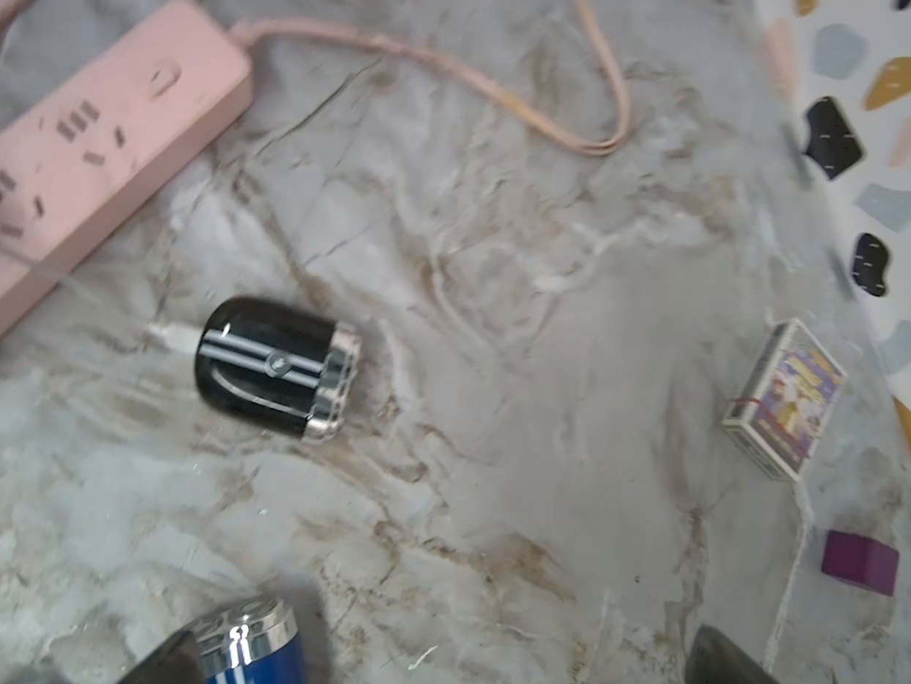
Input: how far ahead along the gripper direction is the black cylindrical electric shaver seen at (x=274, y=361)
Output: 13.8 cm
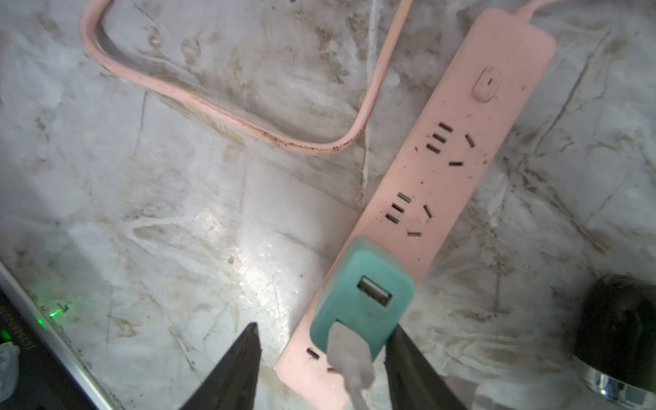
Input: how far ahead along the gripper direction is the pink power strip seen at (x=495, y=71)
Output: 7.9 cm
